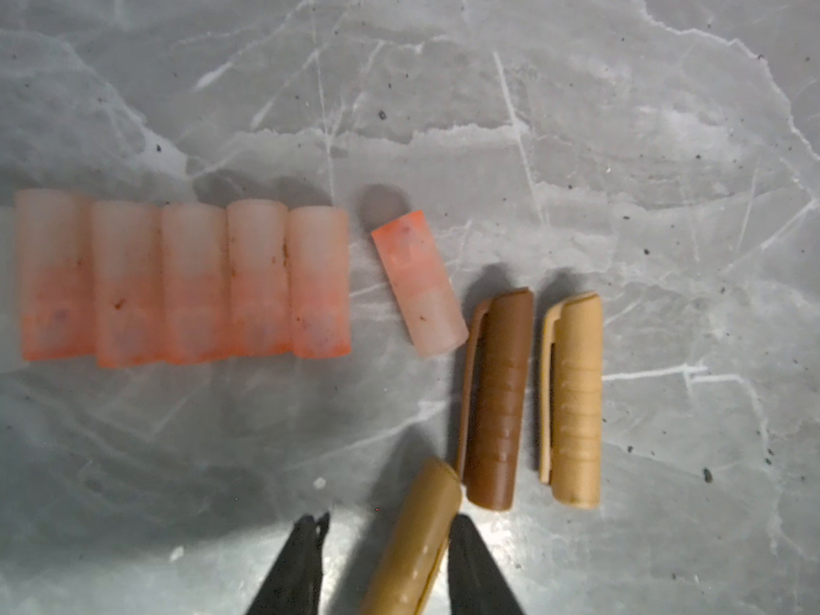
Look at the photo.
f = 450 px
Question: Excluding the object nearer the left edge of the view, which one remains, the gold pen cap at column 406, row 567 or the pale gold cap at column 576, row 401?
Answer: the pale gold cap

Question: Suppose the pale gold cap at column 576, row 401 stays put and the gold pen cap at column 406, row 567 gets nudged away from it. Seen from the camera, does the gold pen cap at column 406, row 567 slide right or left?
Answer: left

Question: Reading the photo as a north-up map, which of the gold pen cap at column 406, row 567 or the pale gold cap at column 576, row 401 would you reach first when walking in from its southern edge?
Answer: the gold pen cap

